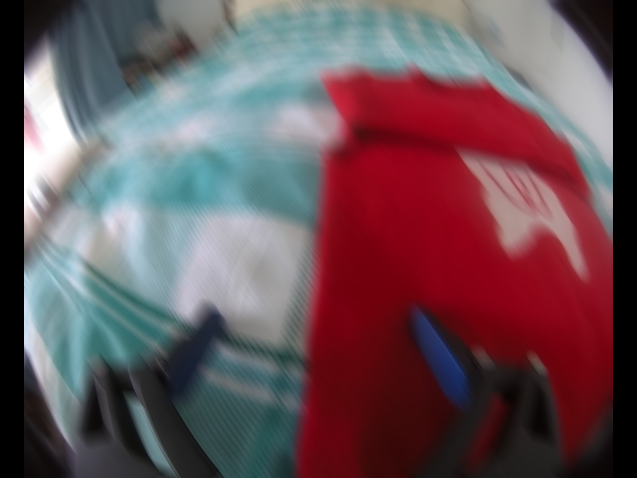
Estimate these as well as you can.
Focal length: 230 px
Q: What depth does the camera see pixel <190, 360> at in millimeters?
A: 69 millimetres
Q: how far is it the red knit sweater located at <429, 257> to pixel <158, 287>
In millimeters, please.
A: 160 millimetres
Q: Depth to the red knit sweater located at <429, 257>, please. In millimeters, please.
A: 107 millimetres
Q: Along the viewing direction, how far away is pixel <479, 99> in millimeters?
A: 221 millimetres
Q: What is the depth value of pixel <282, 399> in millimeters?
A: 81 millimetres
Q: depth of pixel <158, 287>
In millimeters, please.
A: 118 millimetres
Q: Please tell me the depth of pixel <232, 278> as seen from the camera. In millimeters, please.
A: 115 millimetres
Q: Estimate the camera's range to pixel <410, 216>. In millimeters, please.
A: 123 millimetres
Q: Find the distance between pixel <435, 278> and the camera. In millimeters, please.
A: 100 millimetres
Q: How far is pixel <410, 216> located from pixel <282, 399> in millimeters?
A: 116 millimetres
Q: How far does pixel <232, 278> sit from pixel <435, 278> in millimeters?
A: 104 millimetres
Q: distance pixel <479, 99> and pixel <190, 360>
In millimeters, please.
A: 421 millimetres
